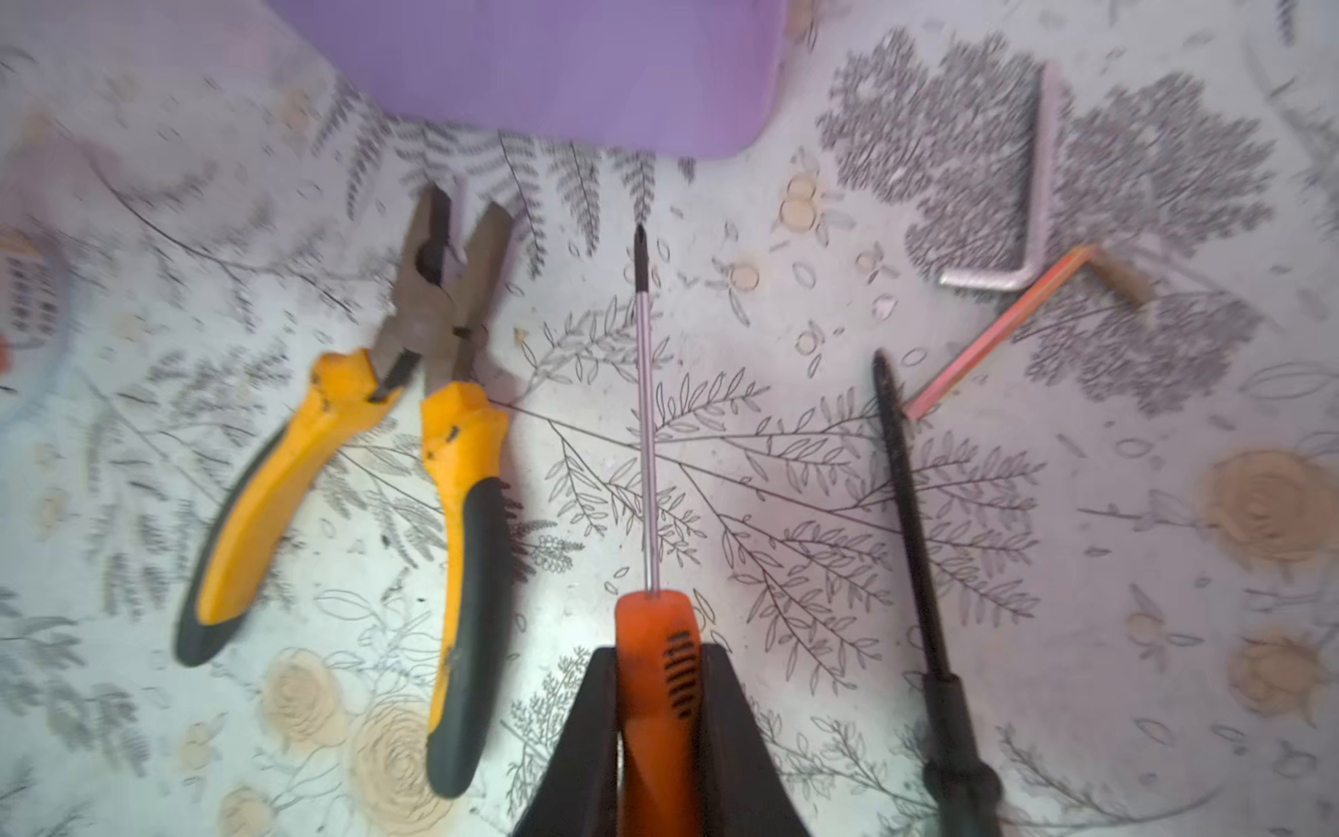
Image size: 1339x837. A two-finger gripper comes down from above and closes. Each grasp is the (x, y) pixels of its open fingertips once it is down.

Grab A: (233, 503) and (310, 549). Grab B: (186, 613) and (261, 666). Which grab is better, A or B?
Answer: A

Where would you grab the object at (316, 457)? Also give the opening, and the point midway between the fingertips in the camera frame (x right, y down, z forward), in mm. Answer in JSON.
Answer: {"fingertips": [[409, 457], [561, 513]], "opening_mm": 53, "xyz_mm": [-55, 22, 145]}

